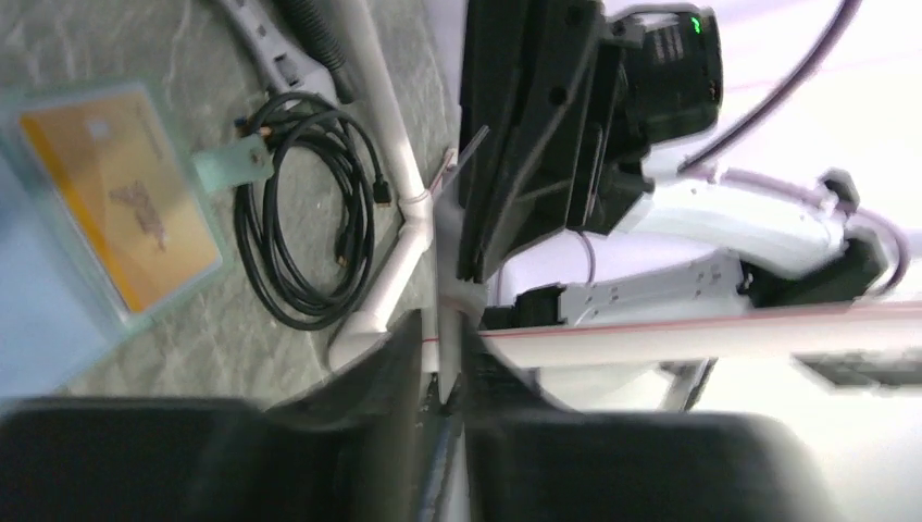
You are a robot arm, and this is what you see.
distance from fingertips to the orange-yellow credit card seen at x=97, y=140? Measure in cm. Number only.
Answer: 16.2
